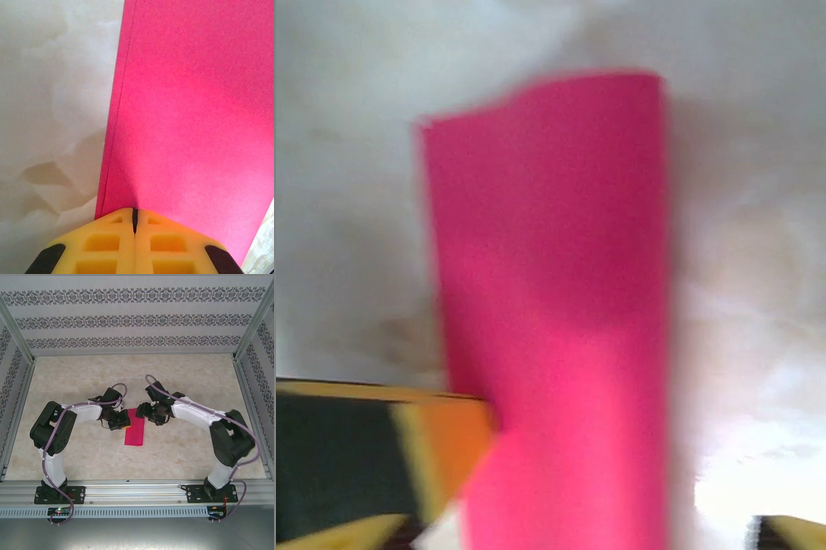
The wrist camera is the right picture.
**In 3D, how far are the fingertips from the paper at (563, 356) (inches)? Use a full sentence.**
Right now, the paper at (563, 356) is 2.9 inches from the gripper tips.

